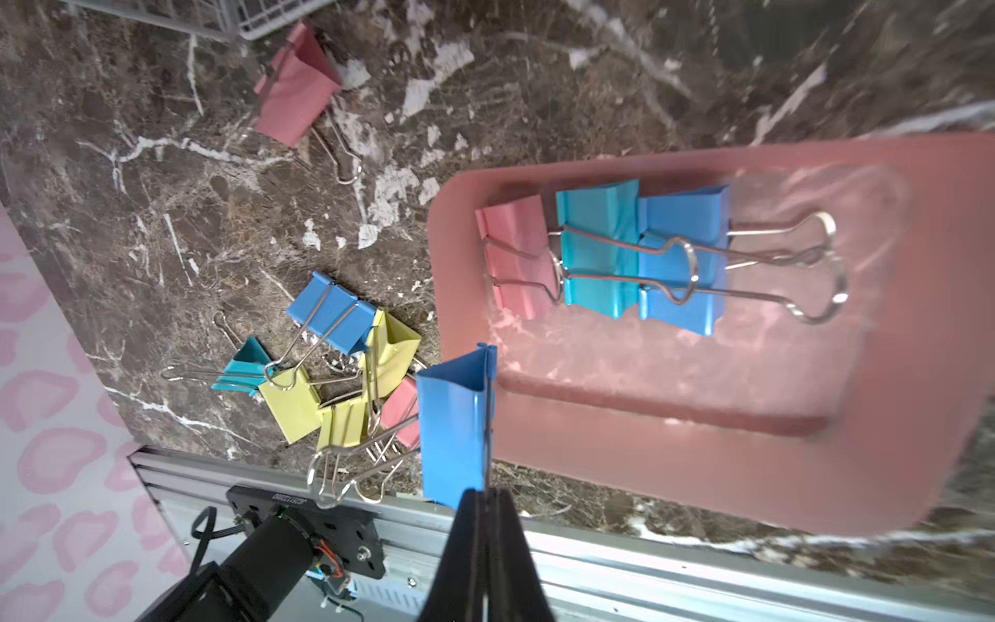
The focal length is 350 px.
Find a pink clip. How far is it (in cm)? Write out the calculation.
Location: (306, 76)
Endpoints: (265, 133), (322, 50)
Apparent span = sqrt((322 - 265)**2 + (133 - 50)**2) = 101 px
Actual span ~ 5.1 cm
Distance = focal length * actual span / apparent span = 350 * 5.1 / 101 = 17.7 cm
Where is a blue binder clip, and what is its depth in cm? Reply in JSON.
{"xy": [692, 214], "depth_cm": 13.0}
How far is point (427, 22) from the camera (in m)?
0.158
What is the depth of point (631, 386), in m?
0.181
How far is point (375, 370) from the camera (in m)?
0.209
